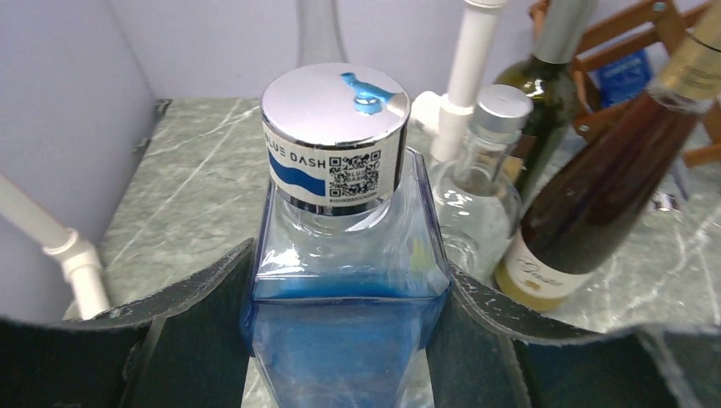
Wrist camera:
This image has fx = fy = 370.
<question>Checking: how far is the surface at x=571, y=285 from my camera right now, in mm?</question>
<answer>Roughly 316 mm from the viewpoint.</answer>
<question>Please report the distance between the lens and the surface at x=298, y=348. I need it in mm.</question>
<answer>It's roughly 112 mm from the lens.</answer>
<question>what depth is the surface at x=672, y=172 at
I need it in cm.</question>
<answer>Somewhere near 38.0 cm.</answer>
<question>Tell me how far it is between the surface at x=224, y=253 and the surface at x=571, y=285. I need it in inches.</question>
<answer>Approximately 14.4 in.</answer>
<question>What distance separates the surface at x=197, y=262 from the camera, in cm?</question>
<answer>Approximately 42.8 cm.</answer>
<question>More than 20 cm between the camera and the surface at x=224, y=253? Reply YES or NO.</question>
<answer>YES</answer>
